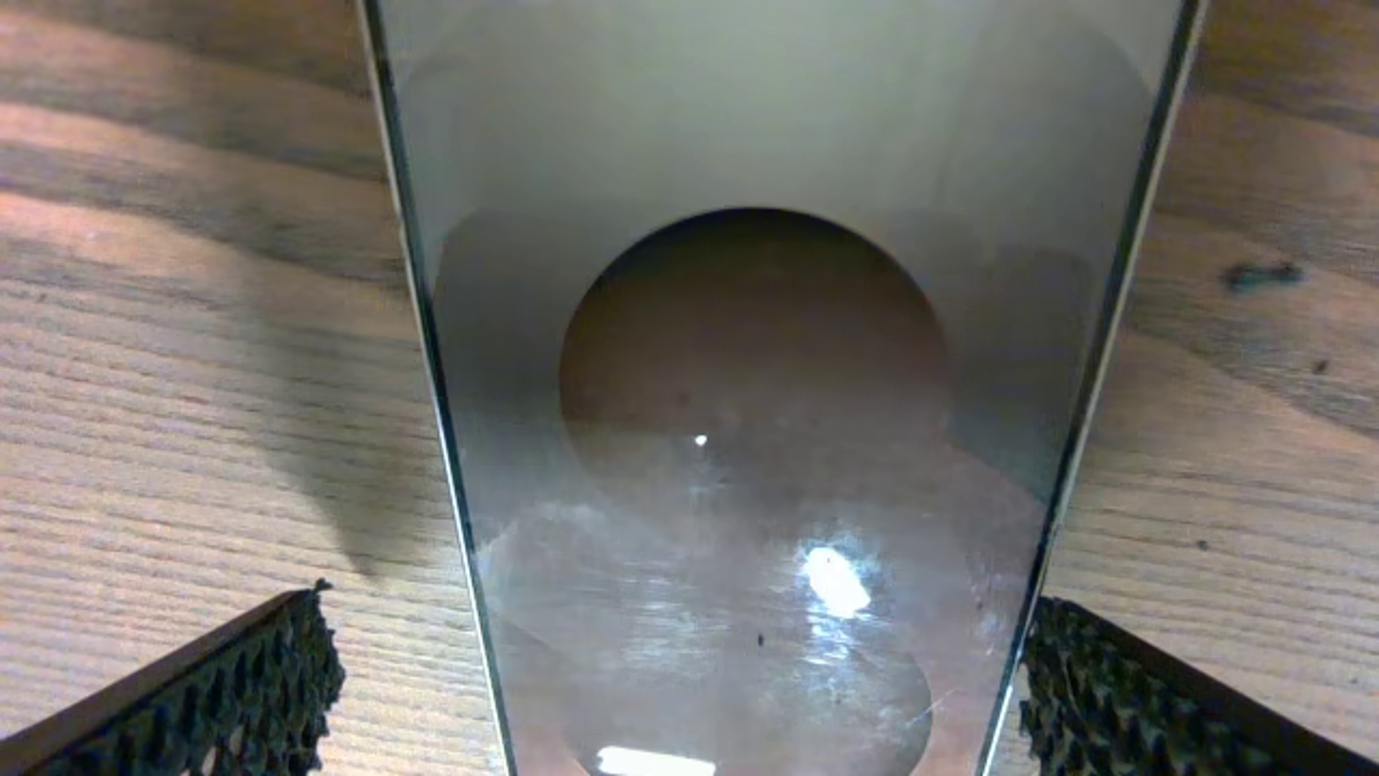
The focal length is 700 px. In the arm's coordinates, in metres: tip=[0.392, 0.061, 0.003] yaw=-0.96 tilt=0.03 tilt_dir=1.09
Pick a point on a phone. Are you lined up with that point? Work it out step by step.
Phone: pixel (772, 212)
Where the gripper would land: (689, 574)
Offset right in the image ≈ 0.009 m
Offset up in the image ≈ 0.055 m
Image right, in the arm's axes = (cos(yaw), sin(yaw)) = (cos(-0.96), sin(-0.96)) = (0.574, -0.819)
Image up, in the arm's axes = (-sin(yaw), cos(yaw)) = (0.819, 0.574)
Move = offset right * image right + offset up * image up = 0.009 * (0.574, -0.819) + 0.055 * (0.819, 0.574) = (0.050, 0.024) m
New position = tip + move = (0.392, 0.061) + (0.050, 0.024) = (0.442, 0.085) m
Distance to move = sqrt(0.050^2 + 0.024^2) = 0.055 m
Lined up (within 0.02 m)? 0.055 >= 0.02, so no
